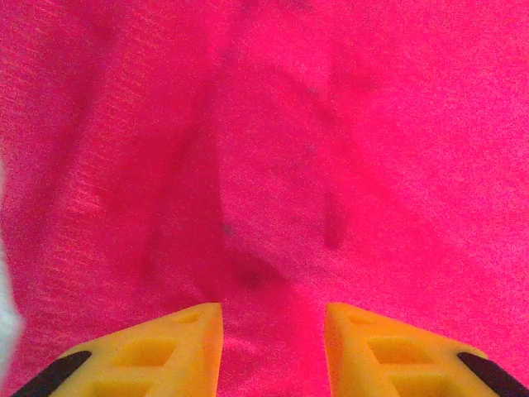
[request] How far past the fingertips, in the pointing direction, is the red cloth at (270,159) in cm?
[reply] 2.3 centimetres
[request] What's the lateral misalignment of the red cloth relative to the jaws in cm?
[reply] 0.1 centimetres left
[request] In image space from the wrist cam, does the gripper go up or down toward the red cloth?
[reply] up
